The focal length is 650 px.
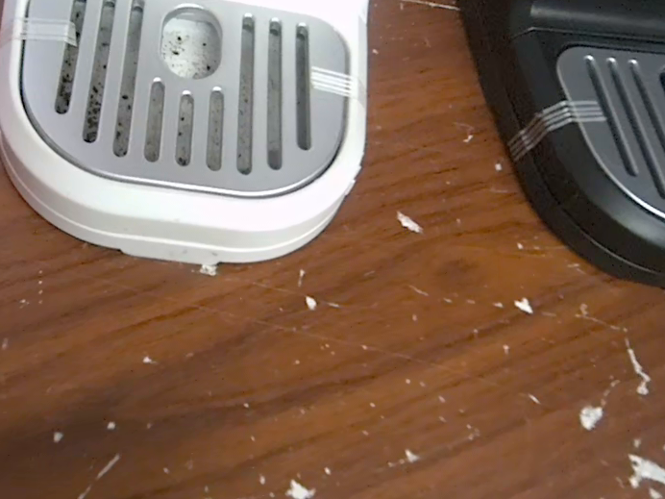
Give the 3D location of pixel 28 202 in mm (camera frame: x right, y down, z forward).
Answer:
(-93, -13, 182)

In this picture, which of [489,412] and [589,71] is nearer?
[489,412]

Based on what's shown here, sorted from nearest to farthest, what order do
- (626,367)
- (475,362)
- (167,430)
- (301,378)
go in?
(167,430)
(301,378)
(475,362)
(626,367)

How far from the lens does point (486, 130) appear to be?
26.1 centimetres

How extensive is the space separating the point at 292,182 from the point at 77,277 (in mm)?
68

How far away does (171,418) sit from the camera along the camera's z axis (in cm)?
17.5

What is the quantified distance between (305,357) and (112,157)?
0.258 ft

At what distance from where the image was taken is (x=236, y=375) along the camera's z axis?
186 mm

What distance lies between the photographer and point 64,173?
16.7 centimetres

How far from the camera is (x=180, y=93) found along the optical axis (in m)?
0.19

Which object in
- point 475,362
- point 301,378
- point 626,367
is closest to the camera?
point 301,378

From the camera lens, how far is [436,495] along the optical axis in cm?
19.5

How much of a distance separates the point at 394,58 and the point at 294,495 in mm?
158

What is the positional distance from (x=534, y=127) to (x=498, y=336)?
0.228ft

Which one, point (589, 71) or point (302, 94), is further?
point (589, 71)

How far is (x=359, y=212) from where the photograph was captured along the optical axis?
0.737 ft

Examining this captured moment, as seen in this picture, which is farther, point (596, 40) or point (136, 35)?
point (596, 40)

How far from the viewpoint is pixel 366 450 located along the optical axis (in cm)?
19.2

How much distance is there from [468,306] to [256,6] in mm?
115

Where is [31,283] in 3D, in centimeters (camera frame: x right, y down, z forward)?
(-8.7, 1.0, 17.3)

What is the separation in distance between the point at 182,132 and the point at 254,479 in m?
0.09

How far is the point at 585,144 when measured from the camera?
236mm

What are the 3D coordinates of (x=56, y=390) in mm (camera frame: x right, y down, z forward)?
(-75, 36, 165)
